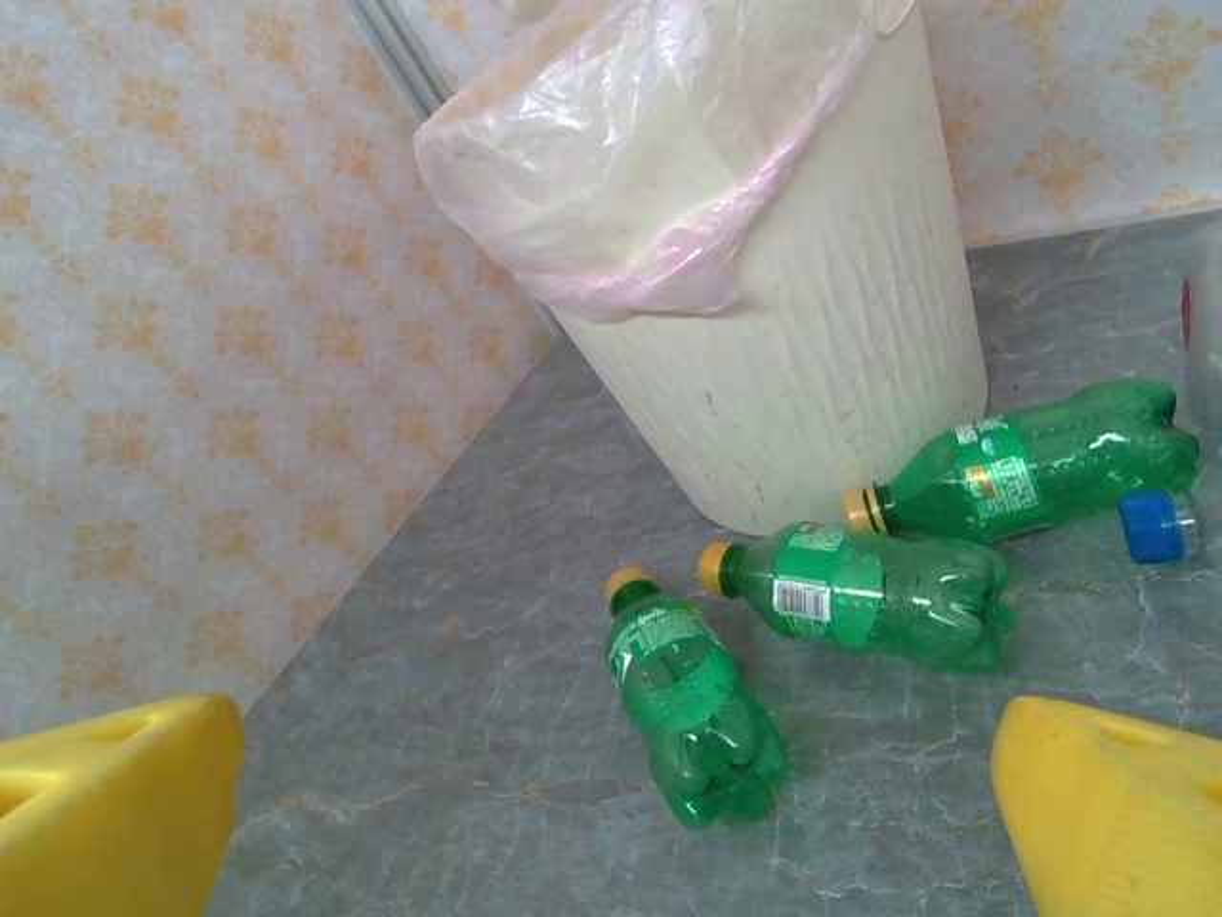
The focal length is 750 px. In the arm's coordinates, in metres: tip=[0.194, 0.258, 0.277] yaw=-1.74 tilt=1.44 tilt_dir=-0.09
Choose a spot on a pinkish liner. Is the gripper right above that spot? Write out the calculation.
Pinkish liner: pixel (631, 213)
Where the gripper would land: below the image
Gap right in the image: about -0.004 m
Gap up in the image: about 0.258 m
Image right, in the arm's axes = (cos(yaw), sin(yaw)) = (cos(-1.74), sin(-1.74)) = (-0.168, -0.986)
Image up, in the arm's axes = (-sin(yaw), cos(yaw)) = (0.986, -0.168)
Move = gap right * image right + gap up * image up = -0.004 * (-0.168, -0.986) + 0.258 * (0.986, -0.168) = (0.255, -0.039) m
New position = tip + move = (0.194, 0.258) + (0.255, -0.039) = (0.449, 0.219) m
Distance to move = sqrt(0.255^2 + (-0.039)^2) = 0.258 m
Lined up (within 0.02 m)? 0.258 >= 0.02, so no
